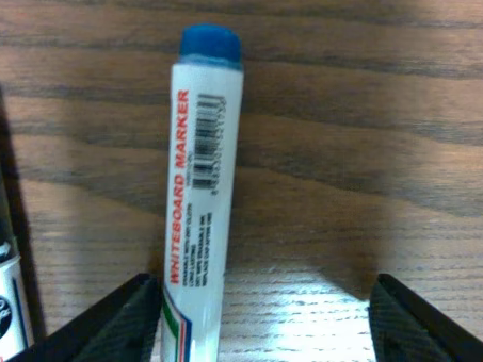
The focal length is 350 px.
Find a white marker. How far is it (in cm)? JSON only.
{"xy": [208, 68], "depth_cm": 7.2}
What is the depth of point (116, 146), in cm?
9.0
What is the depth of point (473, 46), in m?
0.087
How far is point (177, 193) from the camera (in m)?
0.077
